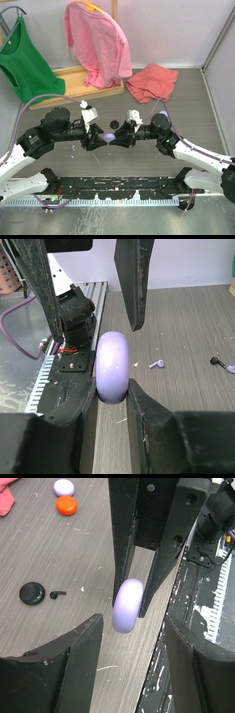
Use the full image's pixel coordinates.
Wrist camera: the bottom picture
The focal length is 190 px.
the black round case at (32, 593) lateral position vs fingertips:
Left by 21 centimeters
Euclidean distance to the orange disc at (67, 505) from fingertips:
41 centimeters
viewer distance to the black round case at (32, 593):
38 centimeters
